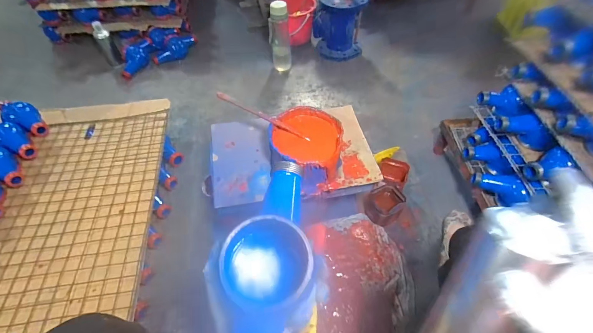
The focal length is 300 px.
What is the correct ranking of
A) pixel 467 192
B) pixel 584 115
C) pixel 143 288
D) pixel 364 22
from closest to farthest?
pixel 584 115, pixel 143 288, pixel 467 192, pixel 364 22

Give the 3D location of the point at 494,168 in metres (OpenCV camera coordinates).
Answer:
(0.547, 0.007, 0.838)

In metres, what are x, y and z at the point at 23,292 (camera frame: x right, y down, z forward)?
(-0.614, 0.283, 0.680)

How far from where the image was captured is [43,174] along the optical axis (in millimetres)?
866

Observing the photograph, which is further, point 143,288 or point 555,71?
point 143,288

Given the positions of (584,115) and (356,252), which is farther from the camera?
(356,252)

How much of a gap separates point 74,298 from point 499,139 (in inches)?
43.66

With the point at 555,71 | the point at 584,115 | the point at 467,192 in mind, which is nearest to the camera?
the point at 584,115

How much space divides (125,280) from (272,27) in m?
0.989

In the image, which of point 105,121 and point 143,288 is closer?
point 143,288

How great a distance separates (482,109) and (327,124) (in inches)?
19.22

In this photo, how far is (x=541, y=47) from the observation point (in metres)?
0.699

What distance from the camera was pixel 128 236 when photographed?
2.493ft

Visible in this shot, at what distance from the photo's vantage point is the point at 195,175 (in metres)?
0.989

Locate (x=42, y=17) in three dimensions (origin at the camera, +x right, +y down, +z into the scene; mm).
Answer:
(-1079, -633, 1286)

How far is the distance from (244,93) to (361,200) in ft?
2.185

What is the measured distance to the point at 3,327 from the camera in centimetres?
63.5

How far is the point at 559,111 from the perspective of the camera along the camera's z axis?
0.634 metres

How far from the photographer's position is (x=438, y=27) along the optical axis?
55.30 inches

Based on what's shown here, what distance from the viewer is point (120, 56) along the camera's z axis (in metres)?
1.322

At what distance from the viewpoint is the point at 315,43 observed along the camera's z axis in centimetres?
139.5

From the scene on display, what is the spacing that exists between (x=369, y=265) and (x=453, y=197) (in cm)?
40.7

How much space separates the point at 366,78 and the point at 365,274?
826 mm
